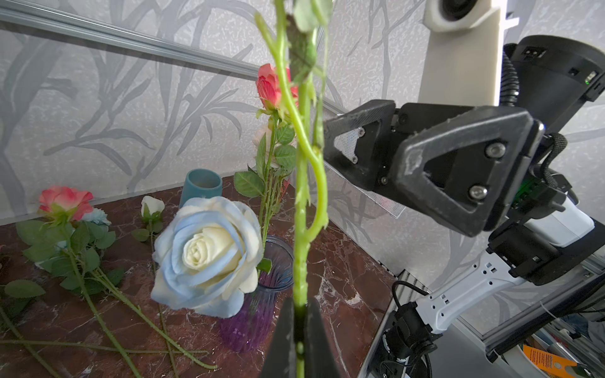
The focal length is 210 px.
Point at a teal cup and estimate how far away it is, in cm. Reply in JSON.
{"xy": [209, 180], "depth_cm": 48.0}
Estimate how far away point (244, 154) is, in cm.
92.0
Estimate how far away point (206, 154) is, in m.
0.777
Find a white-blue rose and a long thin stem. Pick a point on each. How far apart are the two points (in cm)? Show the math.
White-blue rose: pixel (209, 246), depth ≈ 14.2 cm
Long thin stem: pixel (74, 345), depth ≈ 34.6 cm
Offset in the image plane ≈ 37.2 cm
Depth offset = 34.6 - 14.2 = 20.4 cm
Distance = √(offset in the image plane² + depth offset²) = √(37.2² + 20.4²) = 42.4 cm
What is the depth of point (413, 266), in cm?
80.1
